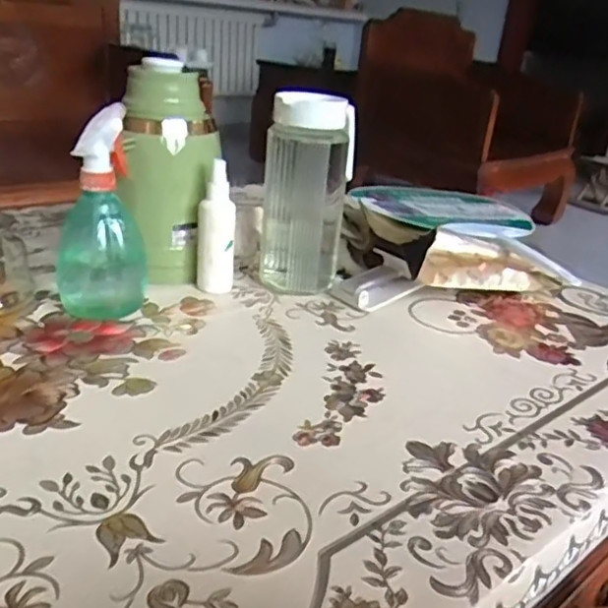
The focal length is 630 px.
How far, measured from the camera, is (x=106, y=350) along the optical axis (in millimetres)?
541

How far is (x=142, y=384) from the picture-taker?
499mm

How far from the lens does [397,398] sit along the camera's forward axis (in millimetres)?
510

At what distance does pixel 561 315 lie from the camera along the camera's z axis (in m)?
0.704

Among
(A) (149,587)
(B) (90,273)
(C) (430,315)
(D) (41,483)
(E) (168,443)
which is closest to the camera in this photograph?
(A) (149,587)

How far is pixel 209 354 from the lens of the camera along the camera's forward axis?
21.61 inches

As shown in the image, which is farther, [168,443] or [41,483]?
[168,443]

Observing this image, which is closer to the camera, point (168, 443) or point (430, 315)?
point (168, 443)

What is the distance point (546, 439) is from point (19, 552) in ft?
1.219

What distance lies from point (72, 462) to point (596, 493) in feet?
1.160

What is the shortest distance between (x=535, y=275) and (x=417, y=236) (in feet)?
0.516

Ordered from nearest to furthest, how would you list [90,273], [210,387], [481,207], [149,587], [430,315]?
[149,587] < [210,387] < [90,273] < [430,315] < [481,207]

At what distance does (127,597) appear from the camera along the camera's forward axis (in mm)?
321

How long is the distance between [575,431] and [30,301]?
507 mm

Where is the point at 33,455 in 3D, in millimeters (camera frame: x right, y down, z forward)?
(-177, 99, 409)

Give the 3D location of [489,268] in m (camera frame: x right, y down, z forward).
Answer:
(0.203, -0.039, 0.687)

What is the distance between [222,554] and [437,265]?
38.5 cm

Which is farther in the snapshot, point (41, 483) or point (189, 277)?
point (189, 277)

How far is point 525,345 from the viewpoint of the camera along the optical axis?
2.059 ft

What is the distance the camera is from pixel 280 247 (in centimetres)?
70.9

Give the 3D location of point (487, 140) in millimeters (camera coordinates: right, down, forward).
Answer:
(681, -608, 2322)

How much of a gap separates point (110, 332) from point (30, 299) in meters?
0.106

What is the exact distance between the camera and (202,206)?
64.0 centimetres
